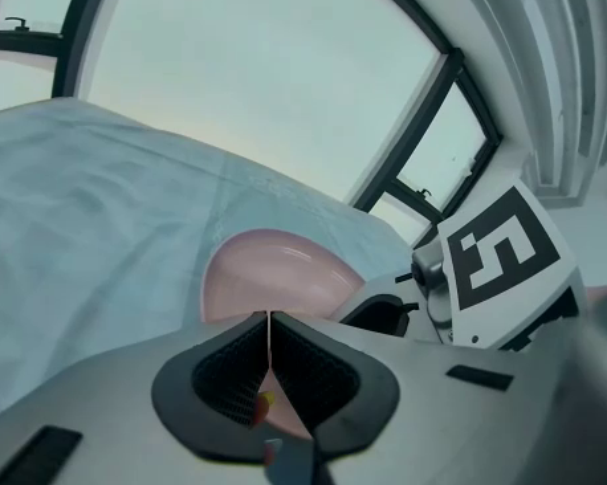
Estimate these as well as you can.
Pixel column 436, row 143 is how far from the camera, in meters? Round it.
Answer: 1.07 m
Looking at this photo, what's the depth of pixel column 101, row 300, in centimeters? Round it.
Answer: 11 cm
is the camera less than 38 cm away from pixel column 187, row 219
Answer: yes
